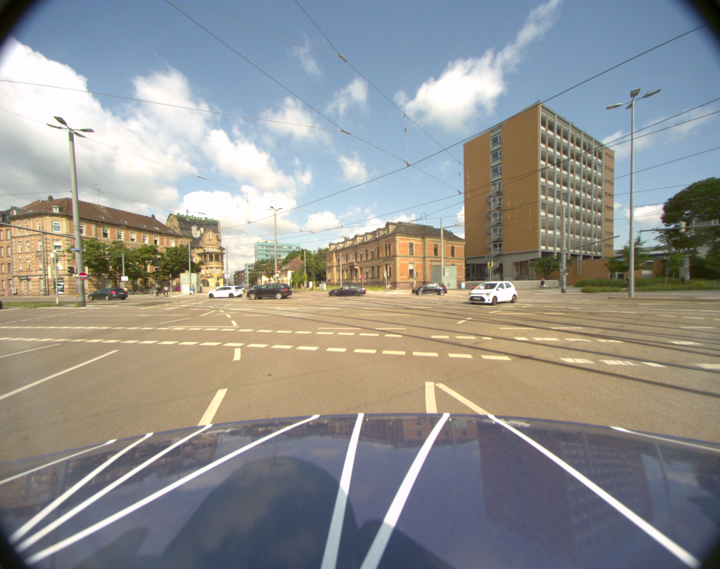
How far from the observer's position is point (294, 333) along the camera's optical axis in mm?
8596

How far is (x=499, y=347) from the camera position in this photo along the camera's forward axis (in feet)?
20.9

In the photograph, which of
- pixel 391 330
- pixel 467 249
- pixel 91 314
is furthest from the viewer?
pixel 467 249

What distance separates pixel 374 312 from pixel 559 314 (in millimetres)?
8753

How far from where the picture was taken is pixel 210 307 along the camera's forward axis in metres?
18.7

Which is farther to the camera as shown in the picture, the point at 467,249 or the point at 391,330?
the point at 467,249

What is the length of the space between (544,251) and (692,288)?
2294 centimetres

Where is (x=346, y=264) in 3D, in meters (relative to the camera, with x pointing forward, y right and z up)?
(69.71, -4.18, 6.35)

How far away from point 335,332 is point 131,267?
61.7 m

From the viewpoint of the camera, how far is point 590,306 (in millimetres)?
14301

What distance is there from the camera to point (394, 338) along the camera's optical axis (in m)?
7.63

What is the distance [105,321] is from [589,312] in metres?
23.8

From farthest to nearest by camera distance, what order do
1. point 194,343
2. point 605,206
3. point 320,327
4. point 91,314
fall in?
point 605,206 > point 91,314 > point 320,327 > point 194,343

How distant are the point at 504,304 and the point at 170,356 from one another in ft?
50.0

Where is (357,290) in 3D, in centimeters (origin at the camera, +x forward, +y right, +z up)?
(2920, -45, -37)

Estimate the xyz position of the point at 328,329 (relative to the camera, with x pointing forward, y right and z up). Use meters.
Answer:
(9.23, -1.22, -1.55)

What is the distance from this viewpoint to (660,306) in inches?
536

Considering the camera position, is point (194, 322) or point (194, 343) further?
point (194, 322)

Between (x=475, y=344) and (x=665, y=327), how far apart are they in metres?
7.12

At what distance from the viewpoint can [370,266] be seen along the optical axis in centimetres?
5790

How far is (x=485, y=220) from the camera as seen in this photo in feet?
204

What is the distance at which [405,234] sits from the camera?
48.4m
